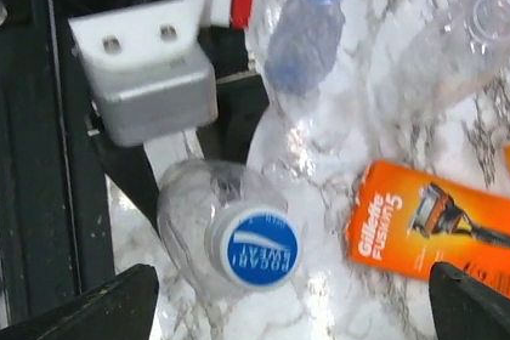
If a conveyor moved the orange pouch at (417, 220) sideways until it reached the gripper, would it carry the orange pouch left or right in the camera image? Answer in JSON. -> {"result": "left"}
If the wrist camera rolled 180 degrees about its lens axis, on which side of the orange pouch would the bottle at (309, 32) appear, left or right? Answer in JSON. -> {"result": "right"}
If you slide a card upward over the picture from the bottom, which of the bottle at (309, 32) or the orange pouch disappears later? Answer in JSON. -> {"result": "the bottle"}
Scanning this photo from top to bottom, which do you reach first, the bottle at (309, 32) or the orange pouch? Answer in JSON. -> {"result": "the bottle"}
